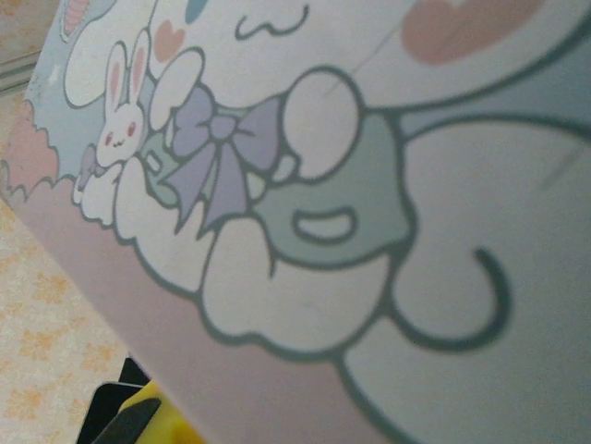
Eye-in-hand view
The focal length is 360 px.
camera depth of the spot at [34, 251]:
59.9 cm
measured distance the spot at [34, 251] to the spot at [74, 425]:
29.8 cm
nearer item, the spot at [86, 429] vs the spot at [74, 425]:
The spot at [86, 429]
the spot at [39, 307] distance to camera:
59.6 cm
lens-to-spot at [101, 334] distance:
62.6 cm
